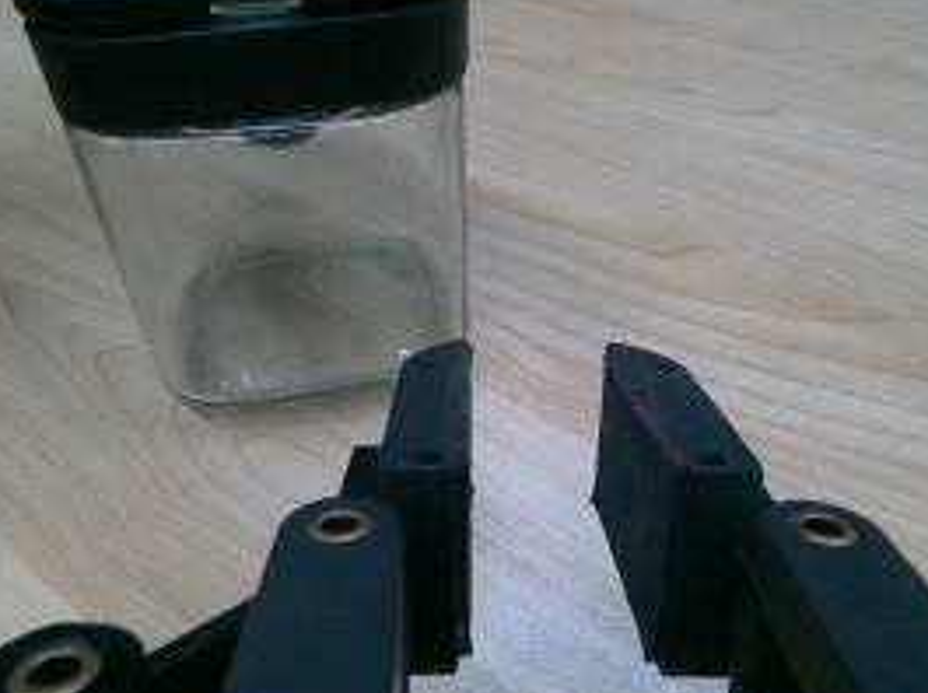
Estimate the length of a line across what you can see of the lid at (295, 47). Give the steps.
Real size ~ 6.7 cm
Edges: (33, 47), (464, 47)
Apparent size = 464 - 33 = 431 px
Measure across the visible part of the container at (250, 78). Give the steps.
Real size ~ 6.8 cm
Edges: (85, 182), (464, 182)
Apparent size = 464 - 85 = 379 px
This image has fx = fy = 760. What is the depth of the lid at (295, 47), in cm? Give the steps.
Depth = focal length * real size / apparent size = 760 * 6.7 / 431 = 11.8 cm
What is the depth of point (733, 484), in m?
0.073
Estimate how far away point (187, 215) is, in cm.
13.4
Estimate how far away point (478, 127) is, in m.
0.273
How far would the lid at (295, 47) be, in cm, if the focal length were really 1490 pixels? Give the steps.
Depth = focal length * real size / apparent size = 1490 * 6.7 / 431 = 23.2 cm
